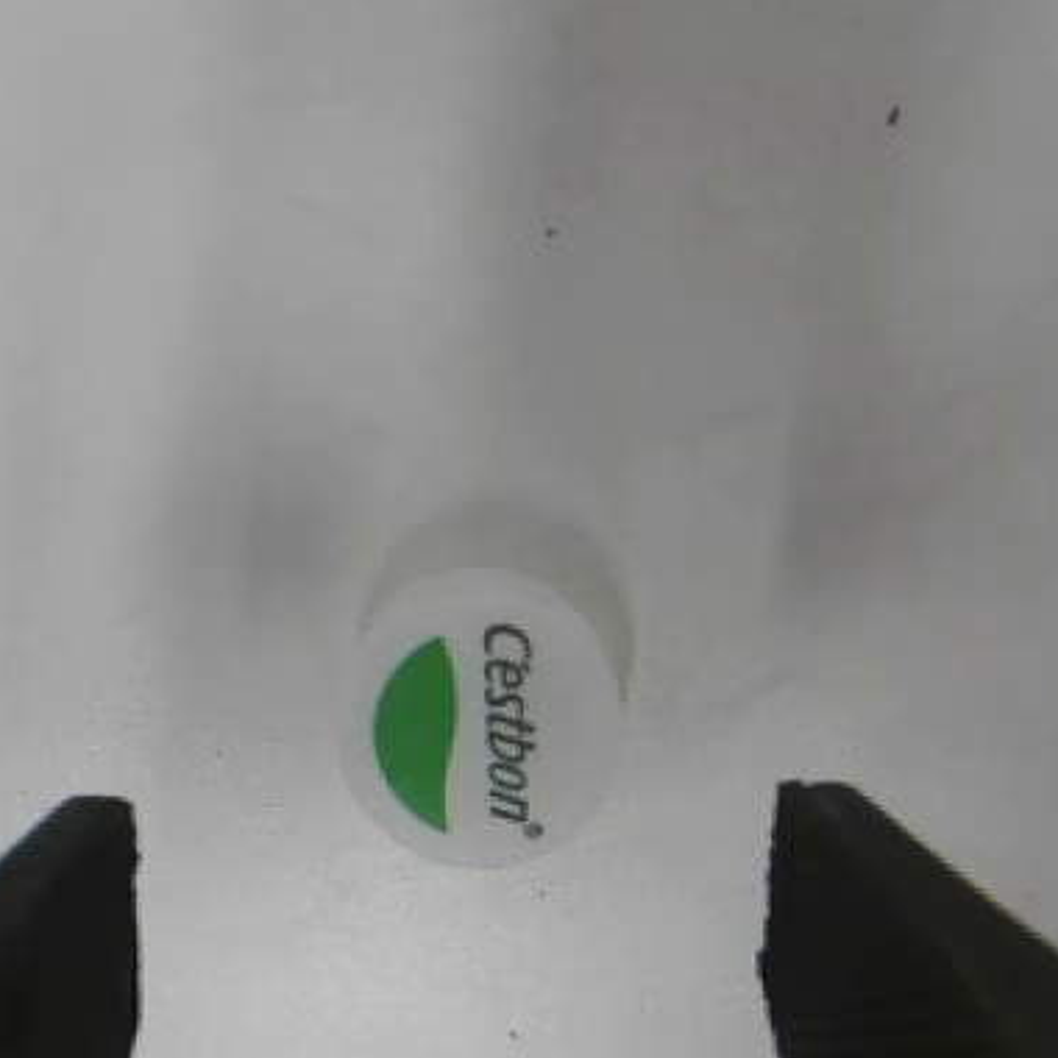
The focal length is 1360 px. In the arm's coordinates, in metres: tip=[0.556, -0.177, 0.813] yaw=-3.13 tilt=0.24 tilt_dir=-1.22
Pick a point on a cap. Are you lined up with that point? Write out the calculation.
Cap: at (485, 714)
Going straight down, the gripper lands at: (468, 808)
Gap right in the image ≈ 0.002 m
Gap up in the image ≈ 0.010 m
Image right, in the arm's axes = (cos(yaw), sin(yaw)) = (cos(-3.13), sin(-3.13)) = (-1.000, -0.012)
Image up, in the arm's axes = (-sin(yaw), cos(yaw)) = (0.012, -1.000)
Move = gap right * image right + gap up * image up = 0.002 * (-1.000, -0.012) + 0.010 * (0.012, -1.000) = (-0.002, -0.010) m
Target = tip + move = (0.556, -0.177) + (-0.002, -0.010) = (0.554, -0.187) m
Distance to move = sqrt((-0.002)^2 + (-0.010)^2) = 0.010 m
Lined up (within 0.02 m)? 0.010 < 0.02, so yes
